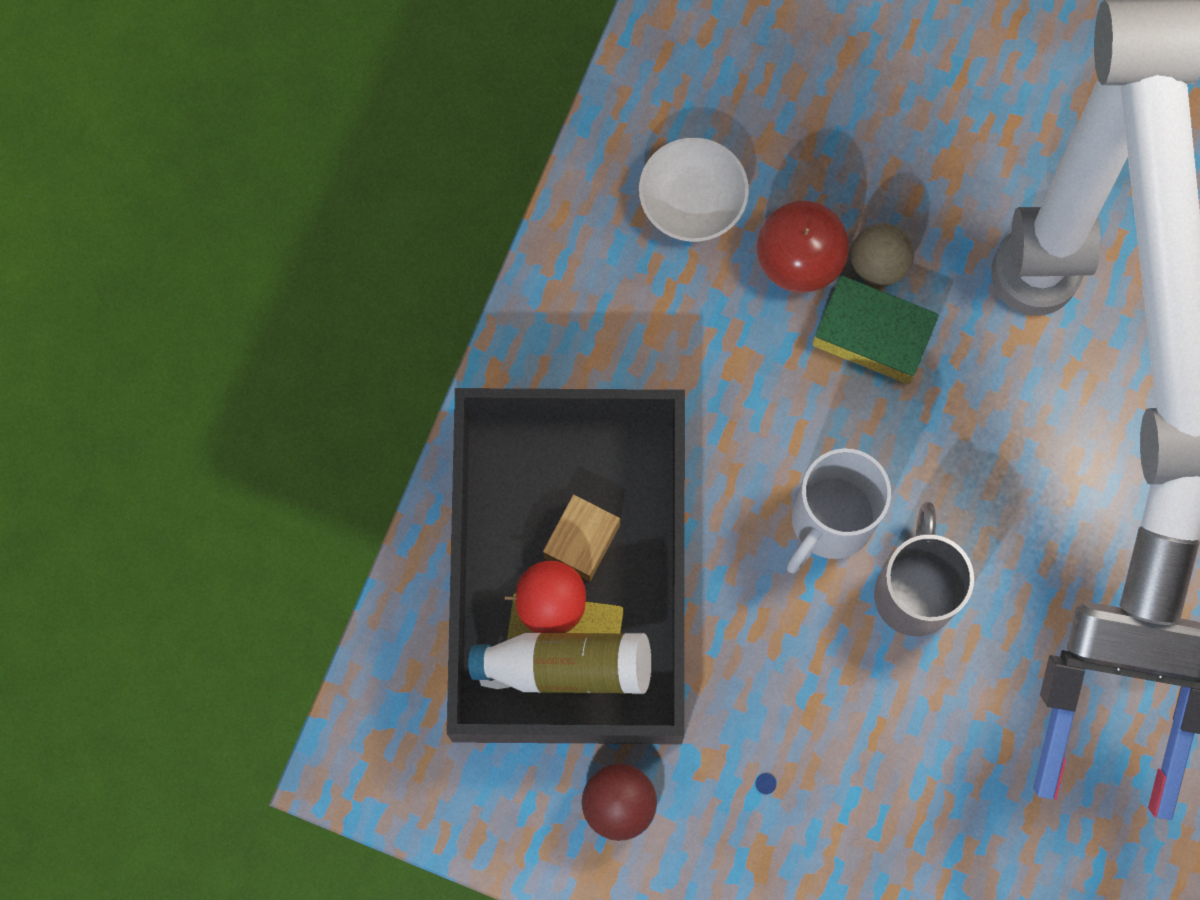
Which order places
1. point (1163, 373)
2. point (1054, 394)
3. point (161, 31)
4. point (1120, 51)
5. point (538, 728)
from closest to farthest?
point (1120, 51) < point (1163, 373) < point (538, 728) < point (1054, 394) < point (161, 31)

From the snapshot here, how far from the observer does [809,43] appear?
2.089m

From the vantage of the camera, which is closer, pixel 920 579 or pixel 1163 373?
pixel 1163 373

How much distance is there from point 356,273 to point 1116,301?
1.210 meters

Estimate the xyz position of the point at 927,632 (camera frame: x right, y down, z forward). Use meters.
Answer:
(0.286, 0.159, 1.944)

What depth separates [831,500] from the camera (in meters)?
1.987

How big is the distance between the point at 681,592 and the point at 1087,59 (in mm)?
649

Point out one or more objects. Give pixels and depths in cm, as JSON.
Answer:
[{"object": "sponge", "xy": [875, 329], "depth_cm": 199.0}, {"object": "coin", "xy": [765, 783], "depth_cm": 193.4}]

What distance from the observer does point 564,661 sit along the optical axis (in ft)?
6.069

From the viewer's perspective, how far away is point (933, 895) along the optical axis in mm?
1914

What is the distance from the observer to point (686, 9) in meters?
2.097

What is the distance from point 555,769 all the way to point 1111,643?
19.50 inches

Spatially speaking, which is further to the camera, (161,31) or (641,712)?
(161,31)

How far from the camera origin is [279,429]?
2.894m

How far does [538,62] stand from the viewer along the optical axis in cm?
300.6

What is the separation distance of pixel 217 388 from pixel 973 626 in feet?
4.186

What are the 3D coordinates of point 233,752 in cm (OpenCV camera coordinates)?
(-46.1, 38.0, 280.1)

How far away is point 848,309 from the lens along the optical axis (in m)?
1.994
